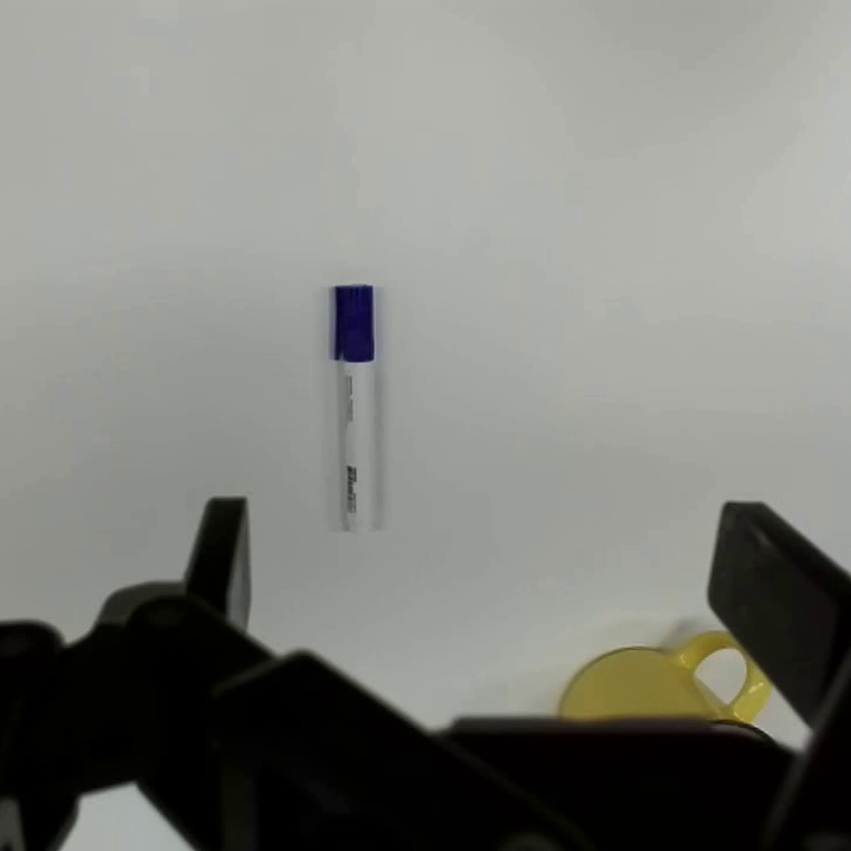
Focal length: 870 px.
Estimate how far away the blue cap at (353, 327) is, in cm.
42.9
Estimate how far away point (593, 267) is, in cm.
44.8
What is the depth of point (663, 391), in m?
0.472
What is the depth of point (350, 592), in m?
0.480
